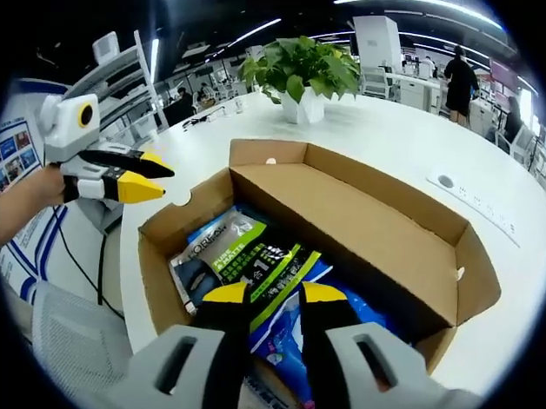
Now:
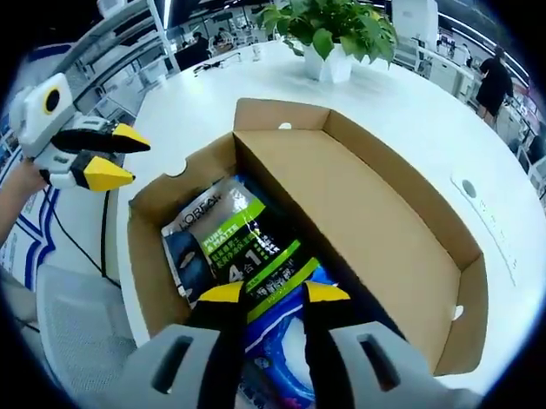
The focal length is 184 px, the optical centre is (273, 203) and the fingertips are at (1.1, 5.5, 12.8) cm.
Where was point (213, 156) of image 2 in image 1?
[214, 188]
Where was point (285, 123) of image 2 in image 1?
[271, 159]
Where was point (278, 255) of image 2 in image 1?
[284, 258]
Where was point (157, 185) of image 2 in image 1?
[165, 213]
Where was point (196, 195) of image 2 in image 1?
[201, 225]
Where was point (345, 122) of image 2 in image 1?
[322, 151]
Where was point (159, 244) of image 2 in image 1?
[168, 271]
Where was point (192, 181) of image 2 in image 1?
[197, 210]
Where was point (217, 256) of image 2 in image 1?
[227, 271]
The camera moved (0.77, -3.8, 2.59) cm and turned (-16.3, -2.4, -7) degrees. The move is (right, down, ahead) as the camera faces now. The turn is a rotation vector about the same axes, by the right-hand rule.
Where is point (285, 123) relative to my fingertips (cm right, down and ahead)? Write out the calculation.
Same point in image 1: (271, 159)
Lens distortion: too large to triangulate
Depth by eye ≈ 22.3 cm
Right of the camera ≈ 1.6 cm
Down from the camera ≈ -10.4 cm
Offset = (right, down, depth) - fingertips = (1.6, -10.4, 22.3) - (1.1, 5.5, 12.8) = (0.5, -15.9, 9.5) cm
Between the fingers? no
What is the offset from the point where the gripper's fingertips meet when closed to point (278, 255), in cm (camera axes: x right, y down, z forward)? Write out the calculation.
Same point in image 1: (284, 258)
Lens distortion: small
Corrected for the turn = (284, 258) rotated by (16.3, 2.4, 7) degrees = (288, 206)
Parallax in y = 206 - 255 = -49 px
Pixels from centre = 206 - 203 = 3 px
Depth = (focal length × move down - pixels from centre × move ahead) / parallax = (184 × (-3.8) - 3 × 2.59) / (-49) = (-699.2 - 7.77) / (-49) = -706.97 / (-49) = 14.4 cm
Right of the camera = (x - centre x) × depth / focal length = (278 - 273) × 14.4 / 184 = 0.4 cm
Down from the camera = (y - centre y) × depth / focal length = (255 - 203) × 14.4 / 184 = 4.1 cm
Offset = (right, down, depth) - fingertips = (0.4, 4.1, 14.4) - (1.1, 5.5, 12.8) = (-0.7, -1.4, 1.6) cm
Between the fingers? no
